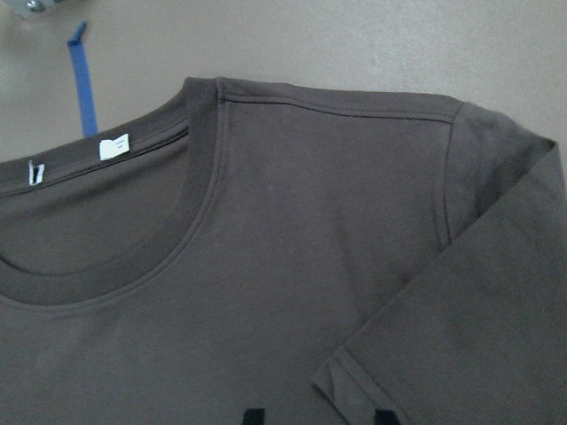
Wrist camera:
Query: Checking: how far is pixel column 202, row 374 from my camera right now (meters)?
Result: 0.221 m
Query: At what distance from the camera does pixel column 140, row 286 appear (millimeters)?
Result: 239 mm
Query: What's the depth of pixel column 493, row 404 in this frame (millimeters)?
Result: 189 mm
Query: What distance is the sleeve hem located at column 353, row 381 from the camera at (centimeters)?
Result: 20.3 cm
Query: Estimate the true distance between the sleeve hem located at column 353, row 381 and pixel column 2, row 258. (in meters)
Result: 0.232 m
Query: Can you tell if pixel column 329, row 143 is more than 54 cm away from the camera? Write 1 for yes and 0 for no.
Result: 0
